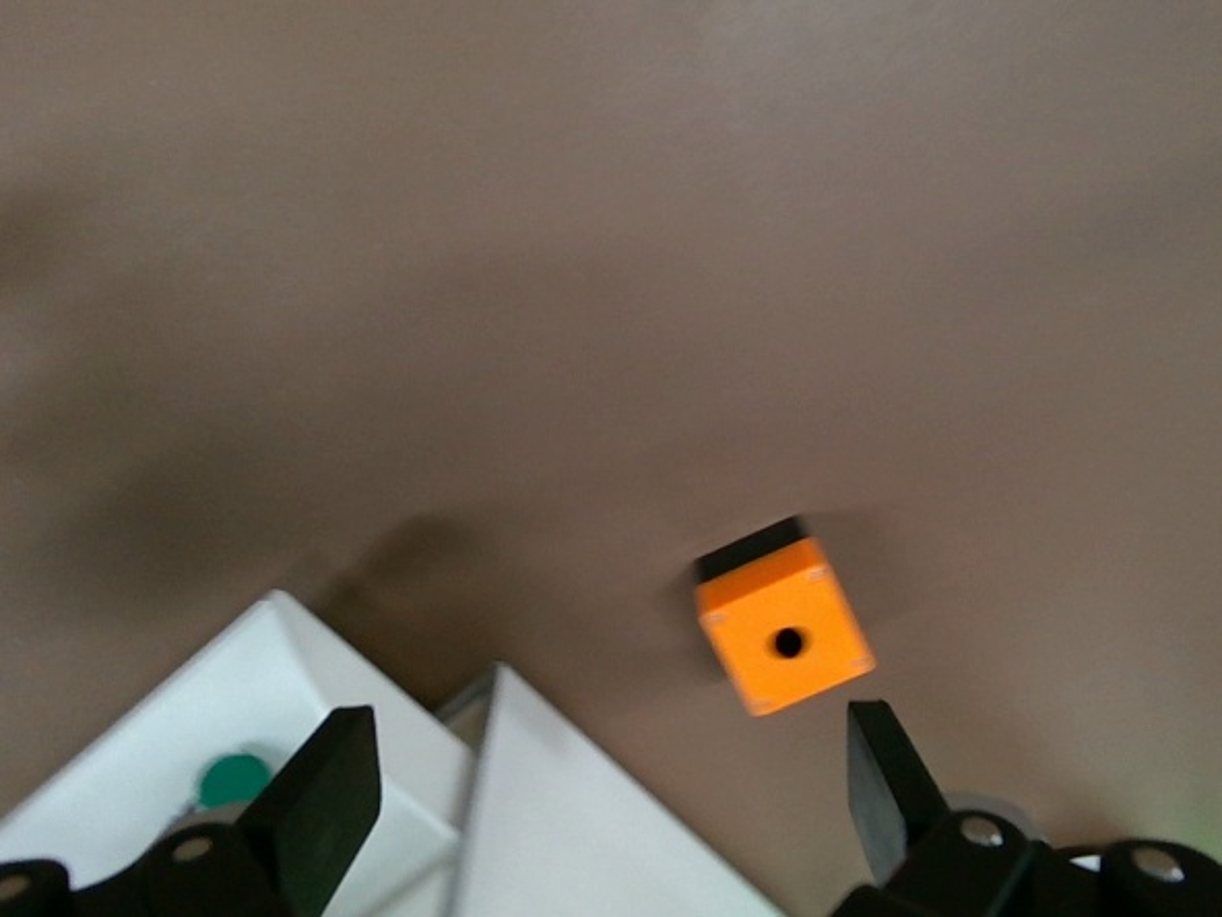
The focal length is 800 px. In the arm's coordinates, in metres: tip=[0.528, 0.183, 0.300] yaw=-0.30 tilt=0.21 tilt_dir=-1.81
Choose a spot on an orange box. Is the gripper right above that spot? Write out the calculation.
Orange box: pixel (781, 628)
Where the gripper would land: (633, 359)
Error right in the picture ≈ 0.082 m
Error up in the picture ≈ -0.149 m
Picture right, in the arm's axes = (cos(yaw), sin(yaw)) = (cos(-0.30), sin(-0.30)) = (0.955, -0.296)
Picture up, in the arm's axes = (-sin(yaw), cos(yaw)) = (0.296, 0.955)
Move = error right × picture right + error up × picture up = 0.082 × (0.955, -0.296) + (-0.149) × (0.296, 0.955) = (0.034, -0.167) m
New position = tip + move = (0.528, 0.183) + (0.034, -0.167) = (0.562, 0.016) m
Distance to move = √(0.034² + (-0.167)²) = 0.170 m
Lined up (within 0.02 m)? 0.170 ≥ 0.02, so no
